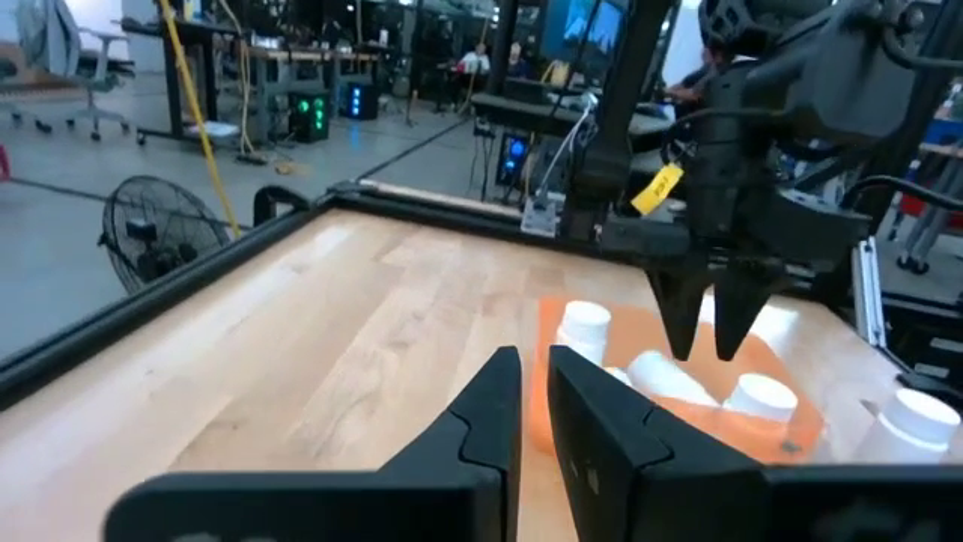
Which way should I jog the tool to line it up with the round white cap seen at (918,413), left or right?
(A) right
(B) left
(A)
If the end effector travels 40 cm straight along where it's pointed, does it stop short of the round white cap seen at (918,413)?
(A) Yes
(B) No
(B)
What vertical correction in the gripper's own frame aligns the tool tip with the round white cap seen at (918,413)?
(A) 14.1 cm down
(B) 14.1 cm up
(A)
